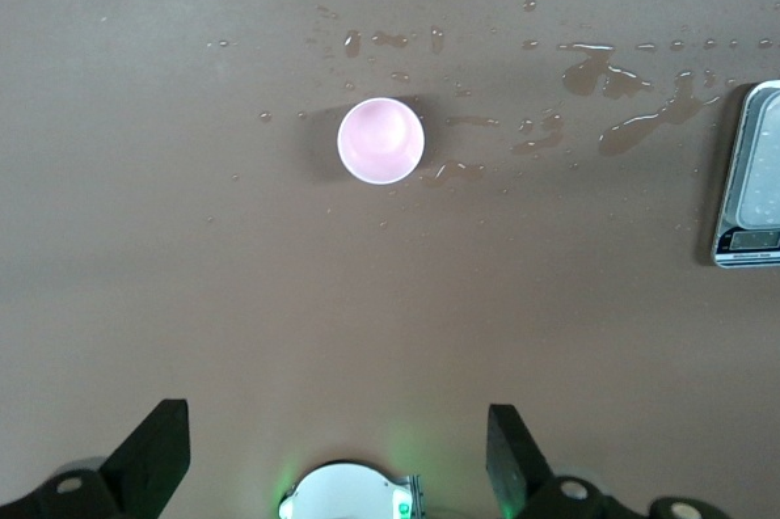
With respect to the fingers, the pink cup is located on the right.
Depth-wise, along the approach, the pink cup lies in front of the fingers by 34cm.
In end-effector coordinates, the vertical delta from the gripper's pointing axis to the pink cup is 13cm up.
